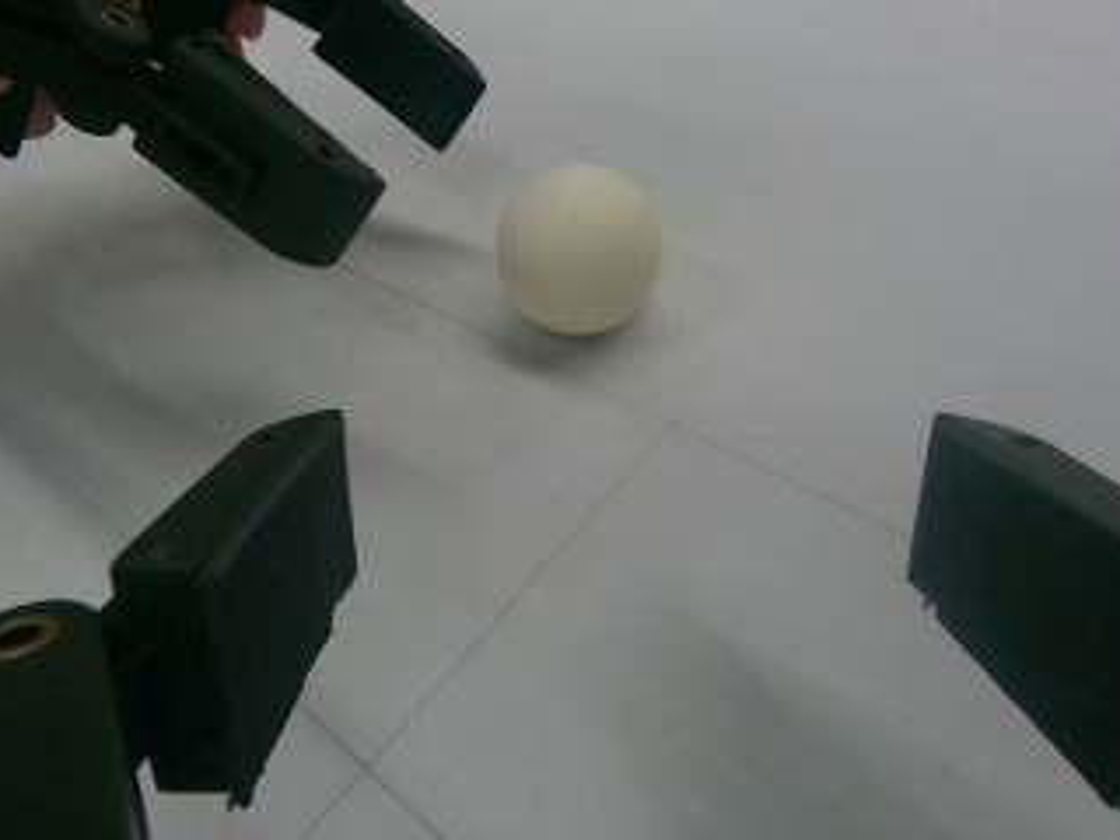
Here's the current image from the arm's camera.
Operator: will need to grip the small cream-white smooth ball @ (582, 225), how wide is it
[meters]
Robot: Somewhere near 0.037 meters.
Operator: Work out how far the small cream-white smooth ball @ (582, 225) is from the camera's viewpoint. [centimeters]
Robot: Around 16.8 centimeters.
